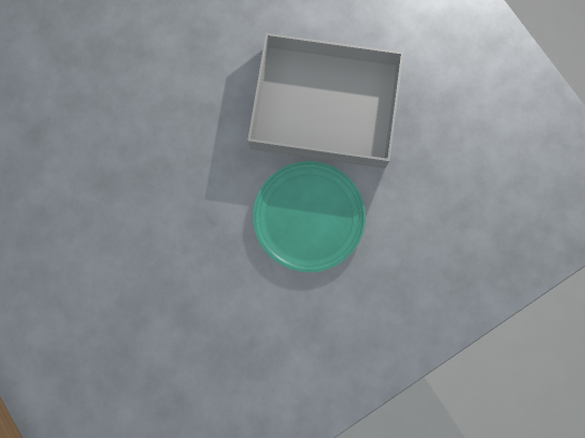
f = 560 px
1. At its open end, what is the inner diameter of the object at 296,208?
approximately 168 mm
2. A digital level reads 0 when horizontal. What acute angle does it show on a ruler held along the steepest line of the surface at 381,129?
approximately 1 degree
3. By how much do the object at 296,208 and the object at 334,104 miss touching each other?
approximately 8 mm
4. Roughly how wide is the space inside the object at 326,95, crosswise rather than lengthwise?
approximately 171 mm
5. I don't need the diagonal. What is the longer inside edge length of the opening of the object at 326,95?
approximately 211 mm
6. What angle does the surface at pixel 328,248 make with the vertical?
approximately 89 degrees
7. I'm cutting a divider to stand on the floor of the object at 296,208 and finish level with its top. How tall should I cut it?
approximately 10 mm
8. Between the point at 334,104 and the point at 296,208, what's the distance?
approximately 182 mm
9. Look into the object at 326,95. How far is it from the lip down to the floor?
approximately 42 mm
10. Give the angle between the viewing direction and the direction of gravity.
approximately 9 degrees
